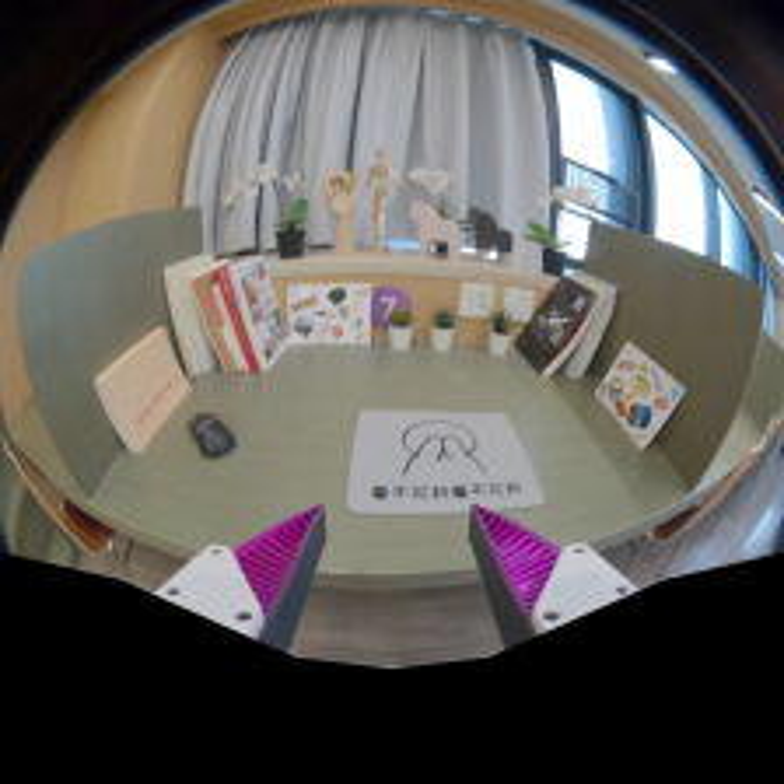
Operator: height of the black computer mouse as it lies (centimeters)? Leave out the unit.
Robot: 4
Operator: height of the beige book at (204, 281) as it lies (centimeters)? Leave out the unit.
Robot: 22
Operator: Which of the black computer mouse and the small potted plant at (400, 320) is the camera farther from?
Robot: small potted plant
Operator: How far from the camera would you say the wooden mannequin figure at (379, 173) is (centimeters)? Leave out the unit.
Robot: 69
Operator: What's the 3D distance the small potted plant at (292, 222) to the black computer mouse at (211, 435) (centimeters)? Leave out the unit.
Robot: 58
